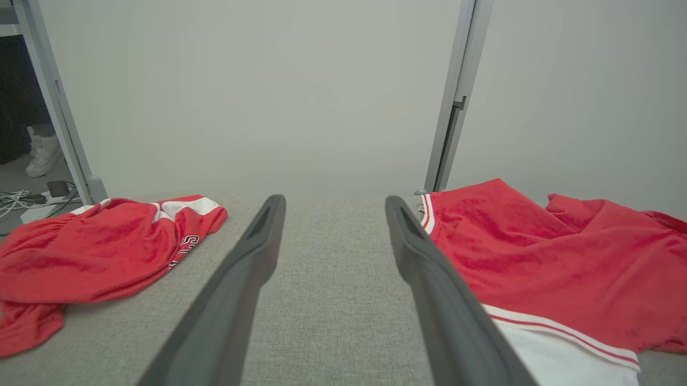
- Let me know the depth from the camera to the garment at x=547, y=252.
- 278 mm
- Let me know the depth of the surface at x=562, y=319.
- 217 mm
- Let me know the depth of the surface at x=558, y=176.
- 733 mm
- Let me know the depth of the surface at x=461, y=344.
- 55 mm
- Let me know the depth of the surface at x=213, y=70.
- 621 mm
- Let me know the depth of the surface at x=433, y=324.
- 64 mm
